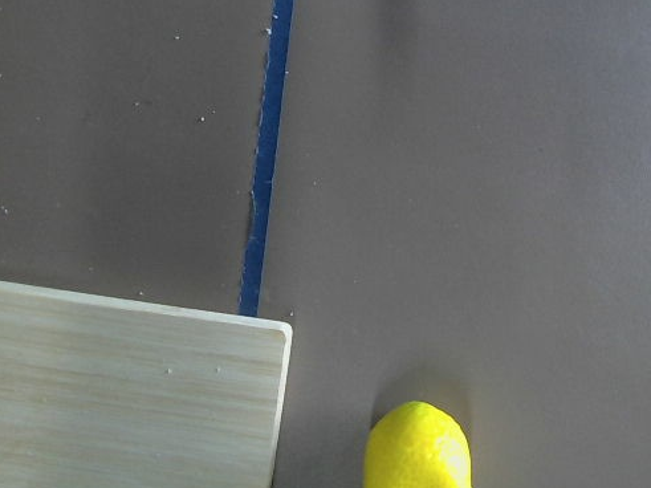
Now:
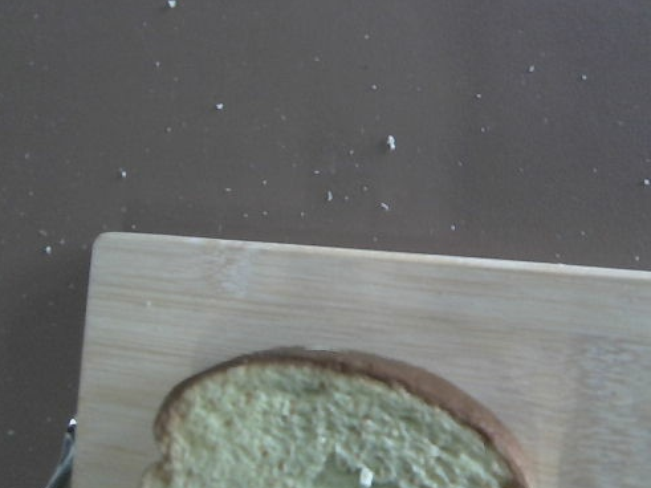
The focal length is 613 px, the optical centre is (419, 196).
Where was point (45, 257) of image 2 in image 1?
out of view
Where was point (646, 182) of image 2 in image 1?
out of view
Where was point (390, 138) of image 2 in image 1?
out of view
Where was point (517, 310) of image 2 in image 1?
out of view
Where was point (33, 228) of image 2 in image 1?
out of view
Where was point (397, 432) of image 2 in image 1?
out of view
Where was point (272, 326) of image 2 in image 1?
out of view
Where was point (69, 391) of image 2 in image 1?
out of view
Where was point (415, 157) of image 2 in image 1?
out of view
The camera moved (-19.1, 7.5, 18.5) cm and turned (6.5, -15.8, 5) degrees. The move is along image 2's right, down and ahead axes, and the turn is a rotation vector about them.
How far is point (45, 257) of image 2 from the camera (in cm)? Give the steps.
Same point in image 1: out of view, so can't triangulate
Depth by eye ≈ 22.6 cm
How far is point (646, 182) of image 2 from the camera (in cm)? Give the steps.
Same point in image 1: out of view, so can't triangulate
Depth by eye ≈ 17.6 cm
